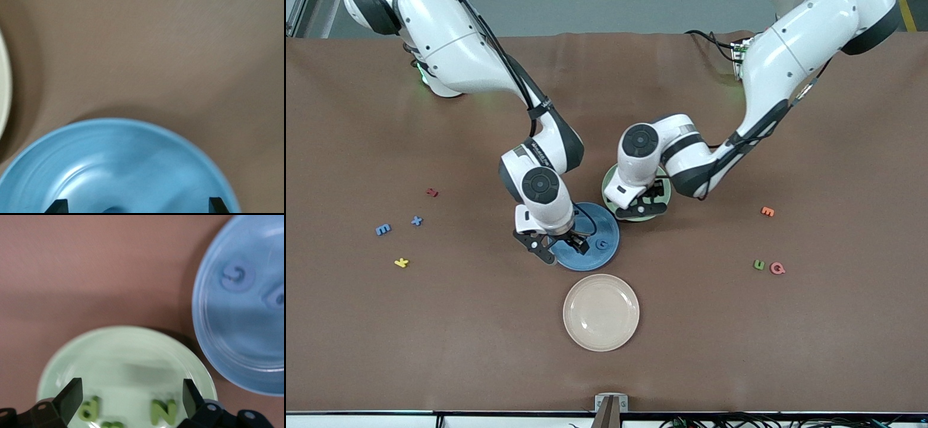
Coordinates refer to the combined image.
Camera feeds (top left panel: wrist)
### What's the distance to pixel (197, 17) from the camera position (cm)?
18.9cm

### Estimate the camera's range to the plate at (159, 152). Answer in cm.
18.8cm

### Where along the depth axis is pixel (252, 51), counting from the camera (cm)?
18.8cm

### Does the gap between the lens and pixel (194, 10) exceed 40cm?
no

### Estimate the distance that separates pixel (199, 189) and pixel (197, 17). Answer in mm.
138mm

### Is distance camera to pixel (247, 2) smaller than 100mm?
no

